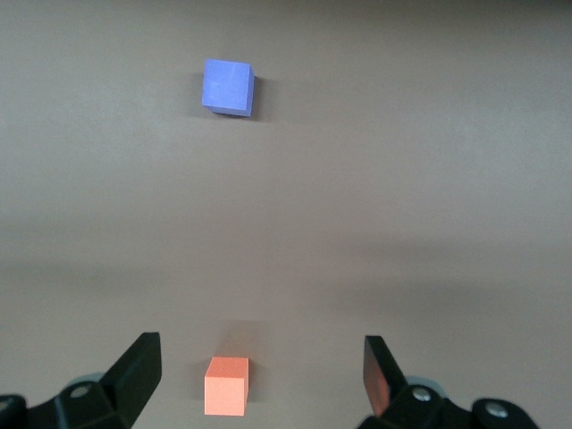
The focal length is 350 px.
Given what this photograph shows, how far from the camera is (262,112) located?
1.711 ft

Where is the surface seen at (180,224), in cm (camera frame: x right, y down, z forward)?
(-16.9, 1.4, 54.5)

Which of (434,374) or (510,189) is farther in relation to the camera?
(434,374)

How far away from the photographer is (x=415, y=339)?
0.58 m

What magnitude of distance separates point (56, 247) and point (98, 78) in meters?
0.27

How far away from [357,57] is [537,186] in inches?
13.72

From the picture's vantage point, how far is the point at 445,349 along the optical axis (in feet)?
1.90

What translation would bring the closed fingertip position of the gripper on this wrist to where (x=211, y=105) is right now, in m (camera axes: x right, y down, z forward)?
(-0.093, -0.208, 0.302)

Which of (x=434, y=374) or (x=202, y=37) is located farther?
(x=434, y=374)

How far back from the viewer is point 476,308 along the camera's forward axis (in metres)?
0.57

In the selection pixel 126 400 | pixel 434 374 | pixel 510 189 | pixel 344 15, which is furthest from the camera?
pixel 434 374

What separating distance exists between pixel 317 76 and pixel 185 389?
1.824 feet

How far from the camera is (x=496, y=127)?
527 mm

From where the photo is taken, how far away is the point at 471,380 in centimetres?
58.8

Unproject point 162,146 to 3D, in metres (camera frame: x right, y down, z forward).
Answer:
(-0.193, -0.107, 0.527)

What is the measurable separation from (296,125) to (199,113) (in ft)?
0.48

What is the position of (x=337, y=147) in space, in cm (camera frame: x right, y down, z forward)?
(7.5, -10.5, 53.0)

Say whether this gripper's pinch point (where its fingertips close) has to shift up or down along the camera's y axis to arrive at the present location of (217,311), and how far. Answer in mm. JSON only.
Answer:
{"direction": "down", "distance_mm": 97}

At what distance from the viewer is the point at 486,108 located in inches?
20.60

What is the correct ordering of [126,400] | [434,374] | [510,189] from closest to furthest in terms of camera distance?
[126,400]
[510,189]
[434,374]

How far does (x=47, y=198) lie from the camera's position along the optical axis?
0.54 metres

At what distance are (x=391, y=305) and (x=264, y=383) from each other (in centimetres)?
25.3

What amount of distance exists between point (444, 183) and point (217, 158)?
35.5cm

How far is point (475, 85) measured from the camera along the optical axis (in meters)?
0.52

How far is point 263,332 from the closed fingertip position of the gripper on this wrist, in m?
0.43

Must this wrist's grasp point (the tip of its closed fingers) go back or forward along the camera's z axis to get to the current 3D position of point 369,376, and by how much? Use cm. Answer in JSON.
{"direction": "back", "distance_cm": 2.9}
